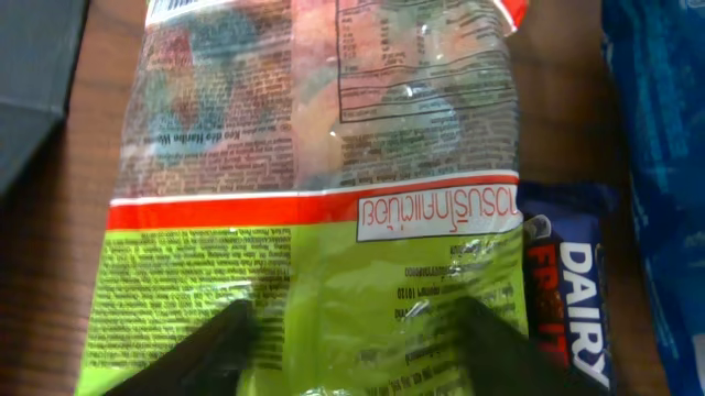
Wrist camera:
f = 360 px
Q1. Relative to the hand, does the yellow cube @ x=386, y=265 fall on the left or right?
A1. Not in this picture.

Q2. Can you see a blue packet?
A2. Yes.

